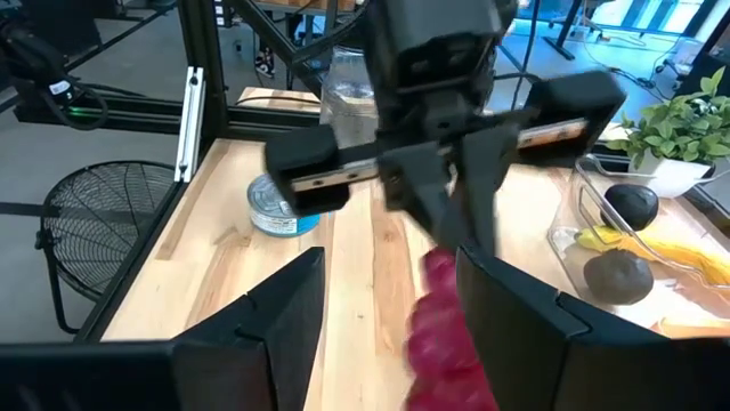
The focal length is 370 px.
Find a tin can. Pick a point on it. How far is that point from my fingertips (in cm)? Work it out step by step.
Where the fingertips would meet: pixel (399, 265), depth ≈ 10.9 cm
Tin can: pixel (275, 220), depth ≈ 40.2 cm
Forward = object depth - fingertip depth = 40.2 - 10.9 = 29.3 cm
Right of the fingertips ≈ -10.5 cm
Down from the fingertips ≈ 0.2 cm
Distance = √(forward² + right² + down²) = √(29.3² + (-10.5)² + 0.2²) = 31.1 cm
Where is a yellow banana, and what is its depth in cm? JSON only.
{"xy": [711, 263], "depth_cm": 40.8}
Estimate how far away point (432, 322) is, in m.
0.156
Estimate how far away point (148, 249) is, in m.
0.383
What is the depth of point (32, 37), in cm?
47.8
